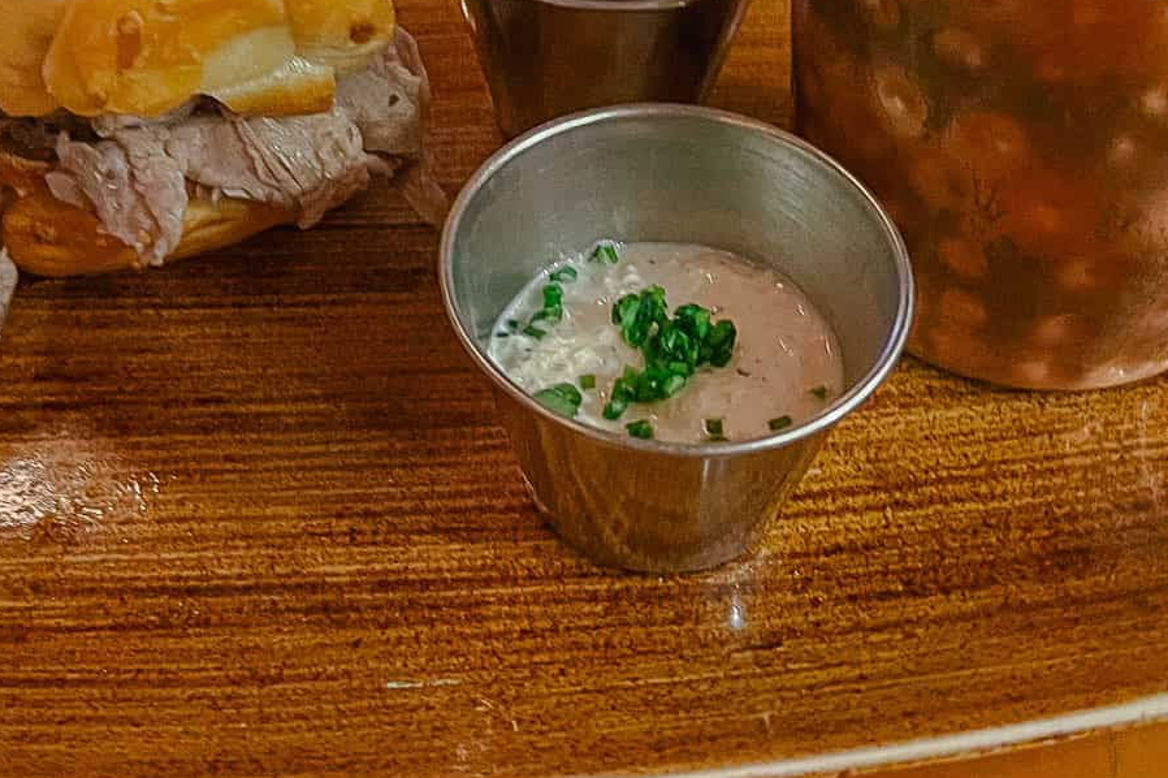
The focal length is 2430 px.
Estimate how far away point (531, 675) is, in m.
0.316
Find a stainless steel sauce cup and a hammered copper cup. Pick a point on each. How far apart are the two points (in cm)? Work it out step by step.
Stainless steel sauce cup: at (673, 208), depth ~ 35.8 cm
Hammered copper cup: at (1068, 98), depth ~ 31.4 cm
Offset in the image plane ~ 4.9 cm
Depth offset = 35.8 - 31.4 = 4.4 cm
Total distance = sqrt(offset in the image plane**2 + depth offset**2) = sqrt(4.9**2 + 4.4**2) = 6.6 cm
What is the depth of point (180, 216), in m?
0.364
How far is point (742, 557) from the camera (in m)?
0.329
